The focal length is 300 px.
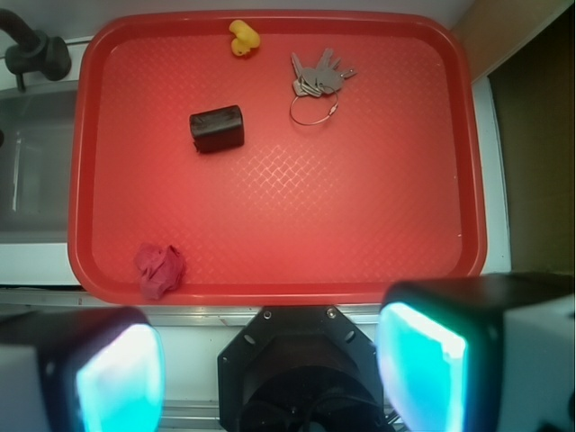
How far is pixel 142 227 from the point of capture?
0.993 feet

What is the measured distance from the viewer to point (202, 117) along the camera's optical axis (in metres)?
0.280

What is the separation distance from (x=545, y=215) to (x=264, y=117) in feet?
0.985

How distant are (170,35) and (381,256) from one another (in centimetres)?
33.5

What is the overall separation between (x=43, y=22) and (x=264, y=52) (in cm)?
25.8

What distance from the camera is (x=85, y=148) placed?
30.1 centimetres

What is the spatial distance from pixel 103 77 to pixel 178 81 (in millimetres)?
87

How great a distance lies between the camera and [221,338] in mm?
301

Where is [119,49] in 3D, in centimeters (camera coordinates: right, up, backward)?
(-17.5, 19.4, -32.1)

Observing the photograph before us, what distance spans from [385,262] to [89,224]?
0.309 meters

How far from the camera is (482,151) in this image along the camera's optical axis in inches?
12.62

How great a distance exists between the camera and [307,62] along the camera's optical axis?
1.050 feet

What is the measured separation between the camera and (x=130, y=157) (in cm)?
30.9

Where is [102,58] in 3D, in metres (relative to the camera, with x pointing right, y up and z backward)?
(-0.192, 0.181, -0.316)

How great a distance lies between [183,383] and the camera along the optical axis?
0.295m

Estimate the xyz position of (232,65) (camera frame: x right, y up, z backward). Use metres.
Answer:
(-0.045, 0.170, -0.320)

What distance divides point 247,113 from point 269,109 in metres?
0.024

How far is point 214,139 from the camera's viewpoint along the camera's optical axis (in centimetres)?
29.0
